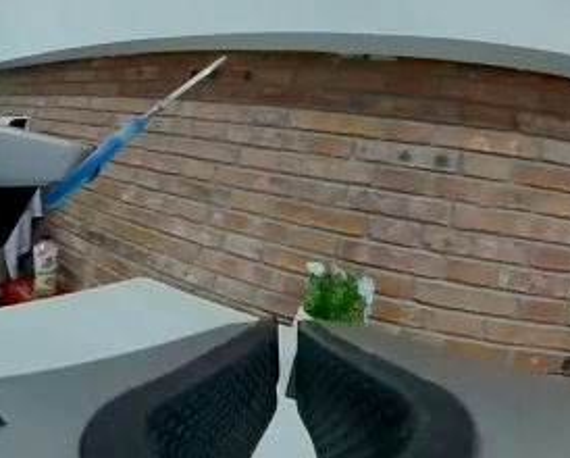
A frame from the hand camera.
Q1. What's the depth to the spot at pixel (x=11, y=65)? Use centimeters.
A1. Around 124.0 centimeters.

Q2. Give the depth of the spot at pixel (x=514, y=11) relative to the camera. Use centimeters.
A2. Roughly 46.8 centimeters.

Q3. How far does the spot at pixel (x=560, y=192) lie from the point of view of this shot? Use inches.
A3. About 23.1 inches from the camera.

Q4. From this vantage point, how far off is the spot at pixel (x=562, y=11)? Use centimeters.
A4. Maybe 43.1 centimeters.

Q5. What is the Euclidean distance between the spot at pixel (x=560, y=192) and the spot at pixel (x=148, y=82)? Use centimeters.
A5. It's about 126.4 centimeters.

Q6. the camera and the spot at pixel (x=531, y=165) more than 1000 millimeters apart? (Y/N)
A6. N

